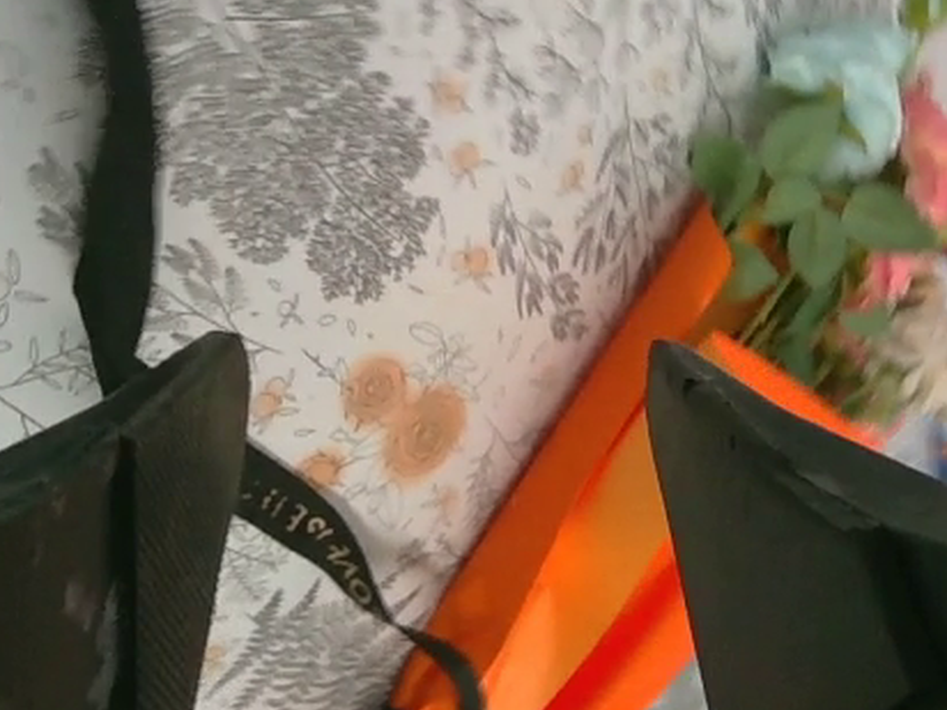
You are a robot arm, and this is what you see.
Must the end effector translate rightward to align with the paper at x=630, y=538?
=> yes
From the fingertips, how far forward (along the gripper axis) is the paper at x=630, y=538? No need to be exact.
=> ~94 millimetres
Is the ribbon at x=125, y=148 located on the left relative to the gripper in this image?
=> yes
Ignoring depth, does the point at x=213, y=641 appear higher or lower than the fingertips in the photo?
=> lower
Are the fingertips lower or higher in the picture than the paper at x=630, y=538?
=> higher
